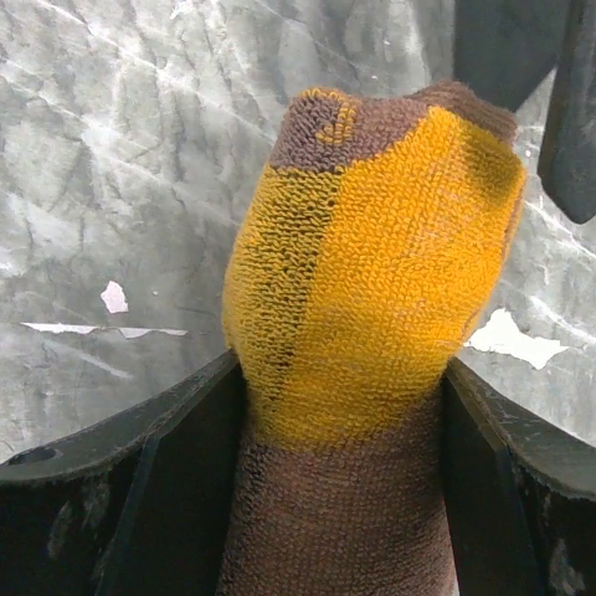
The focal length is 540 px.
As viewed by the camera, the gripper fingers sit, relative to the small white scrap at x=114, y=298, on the right.
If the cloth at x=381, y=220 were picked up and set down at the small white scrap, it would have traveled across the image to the left.
